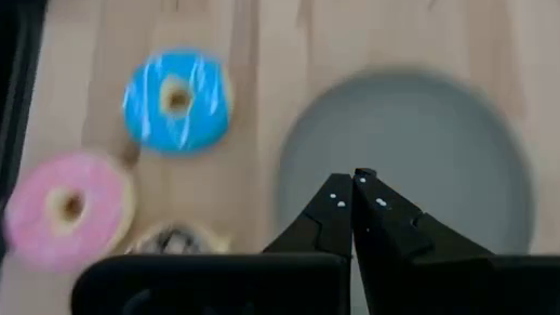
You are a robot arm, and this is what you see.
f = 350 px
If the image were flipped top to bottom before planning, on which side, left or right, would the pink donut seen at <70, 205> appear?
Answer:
left
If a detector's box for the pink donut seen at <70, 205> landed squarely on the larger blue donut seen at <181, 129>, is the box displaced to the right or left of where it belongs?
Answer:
right
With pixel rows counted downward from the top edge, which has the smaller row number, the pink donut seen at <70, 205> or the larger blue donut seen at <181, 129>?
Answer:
the larger blue donut
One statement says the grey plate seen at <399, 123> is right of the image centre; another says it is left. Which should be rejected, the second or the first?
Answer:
the second
